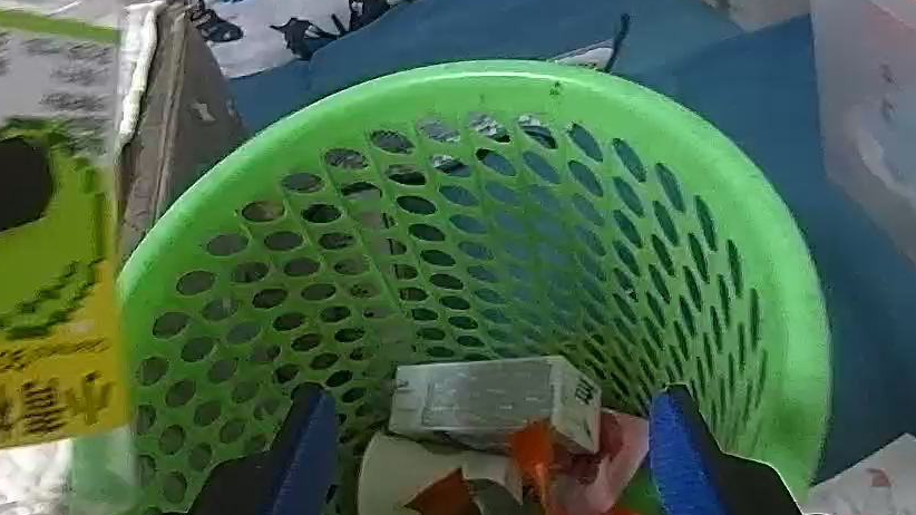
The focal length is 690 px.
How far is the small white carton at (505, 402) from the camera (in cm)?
39.4
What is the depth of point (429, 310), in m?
0.40
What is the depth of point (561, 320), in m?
0.40
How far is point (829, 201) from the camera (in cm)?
57.9
